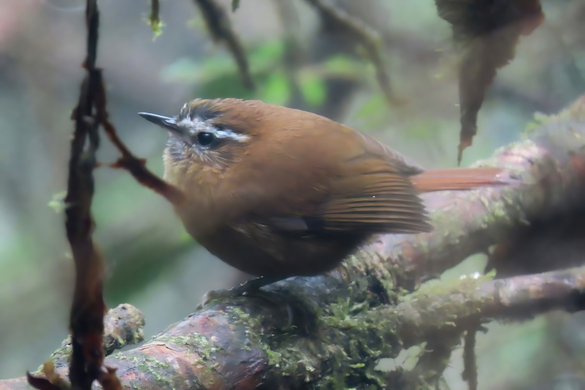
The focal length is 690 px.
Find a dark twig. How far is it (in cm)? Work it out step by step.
Location: (132, 160)
Endpoints: (97, 94), (173, 203)
Size in the image = sqrt((173 - 97)**2 + (203 - 94)**2) = 133 px
Real size ~ 3.5 cm
Depth = focal length * real size / size in the image = 690 * 3.5 / 133 = 18.2 cm
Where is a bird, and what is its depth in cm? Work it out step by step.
Location: (290, 186)
Endpoints: (165, 168), (498, 183)
Size in the image = sqrt((498 - 165)**2 + (183 - 168)**2) = 333 px
Real size ~ 11.8 cm
Depth = focal length * real size / size in the image = 690 * 11.8 / 333 = 24.5 cm
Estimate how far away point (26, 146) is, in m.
0.27
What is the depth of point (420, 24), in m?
0.26
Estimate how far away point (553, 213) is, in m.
0.29
